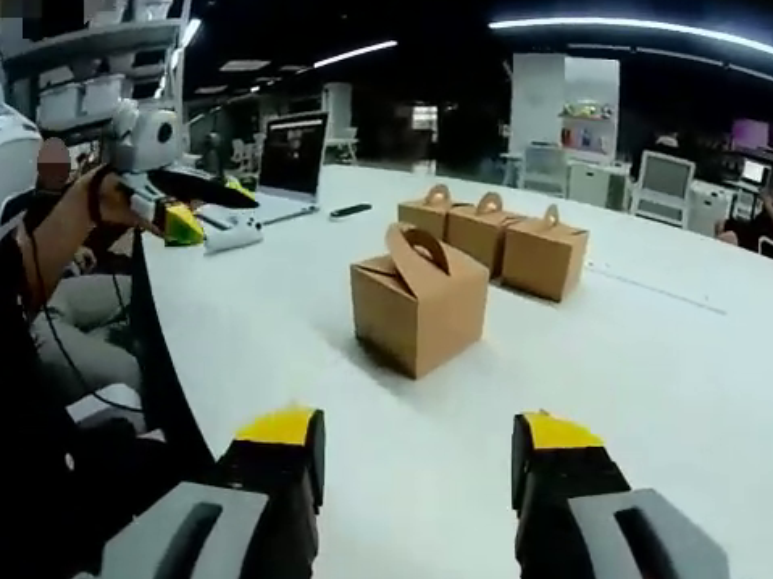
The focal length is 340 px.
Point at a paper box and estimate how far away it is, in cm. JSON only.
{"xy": [418, 297], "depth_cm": 26.7}
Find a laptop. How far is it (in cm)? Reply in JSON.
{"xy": [292, 147], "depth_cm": 88.7}
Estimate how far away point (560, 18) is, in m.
2.93
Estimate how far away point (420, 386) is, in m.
0.28
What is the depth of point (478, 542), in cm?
14.4
